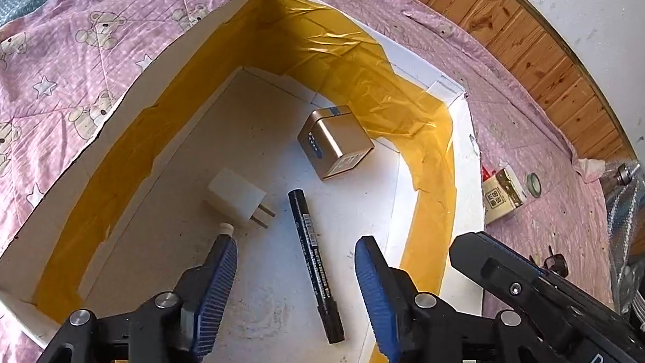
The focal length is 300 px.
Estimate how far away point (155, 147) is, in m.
0.202
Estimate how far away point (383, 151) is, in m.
0.344
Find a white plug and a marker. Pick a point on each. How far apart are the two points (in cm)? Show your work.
White plug: pixel (236, 198), depth: about 23.2 cm
Marker: pixel (326, 304), depth: about 22.3 cm
Difference across the image: about 11.1 cm
Depth difference = 23.2 - 22.3 = 0.9 cm
Straight-line distance = sqrt(difference across the image^2 + depth difference^2) = sqrt(11.1^2 + 0.9^2) = 11.1 cm
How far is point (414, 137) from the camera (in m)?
0.315
